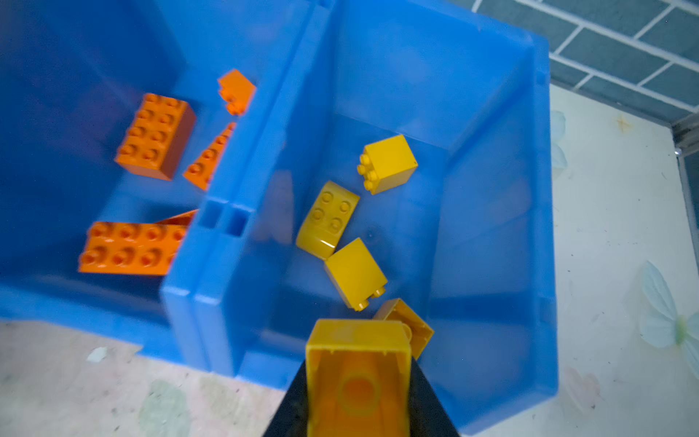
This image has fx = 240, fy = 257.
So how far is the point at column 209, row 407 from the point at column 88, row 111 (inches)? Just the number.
8.2

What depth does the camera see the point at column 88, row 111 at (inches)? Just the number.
6.6

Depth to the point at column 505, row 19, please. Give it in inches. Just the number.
12.2

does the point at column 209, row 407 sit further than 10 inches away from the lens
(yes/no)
no

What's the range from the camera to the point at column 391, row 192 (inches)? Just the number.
9.5

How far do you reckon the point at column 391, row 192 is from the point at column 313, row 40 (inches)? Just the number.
5.4

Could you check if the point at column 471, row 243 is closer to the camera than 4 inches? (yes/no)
no

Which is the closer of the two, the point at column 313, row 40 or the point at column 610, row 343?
point at column 313, row 40

